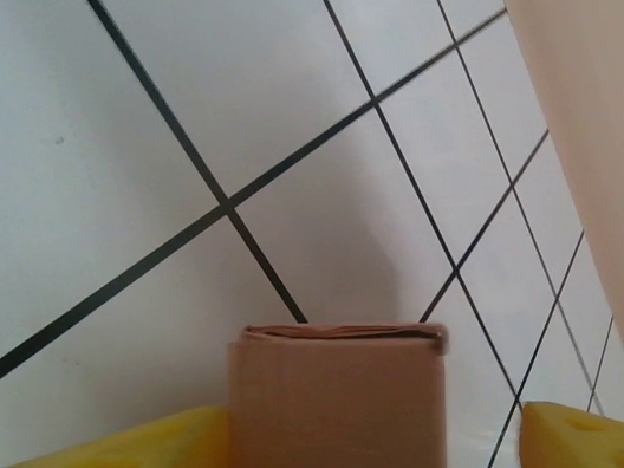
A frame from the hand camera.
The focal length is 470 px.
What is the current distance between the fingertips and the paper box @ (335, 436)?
1.1 cm
